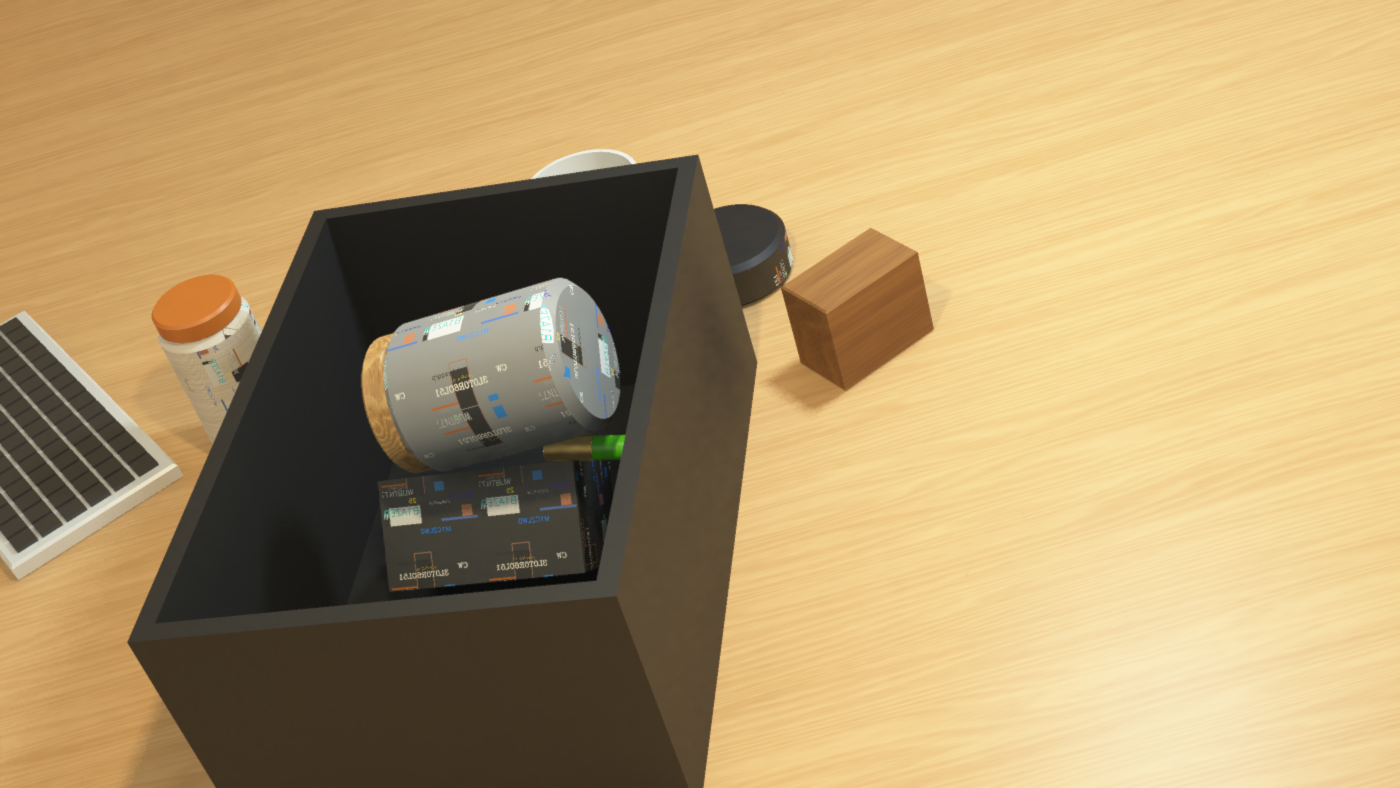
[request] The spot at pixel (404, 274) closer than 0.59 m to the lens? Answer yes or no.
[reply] No.
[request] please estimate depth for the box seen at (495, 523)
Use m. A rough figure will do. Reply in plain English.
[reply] I'd say 1.2 m.
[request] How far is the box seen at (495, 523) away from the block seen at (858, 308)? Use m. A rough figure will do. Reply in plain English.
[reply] roughly 0.3 m
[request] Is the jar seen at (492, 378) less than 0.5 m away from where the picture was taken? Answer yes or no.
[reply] No.
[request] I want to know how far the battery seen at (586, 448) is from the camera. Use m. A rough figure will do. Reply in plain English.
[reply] Roughly 1.1 m from the viewpoint.
